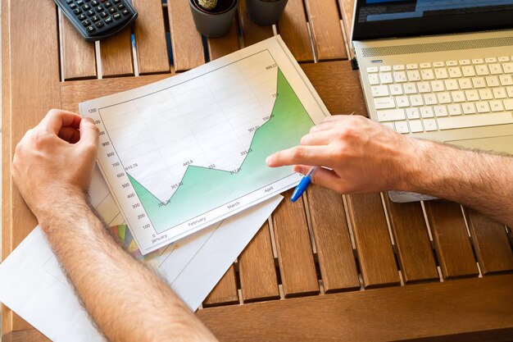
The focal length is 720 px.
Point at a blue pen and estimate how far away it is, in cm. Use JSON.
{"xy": [303, 184], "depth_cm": 95.1}
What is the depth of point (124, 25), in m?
1.030
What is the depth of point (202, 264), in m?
0.932
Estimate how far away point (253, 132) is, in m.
0.993
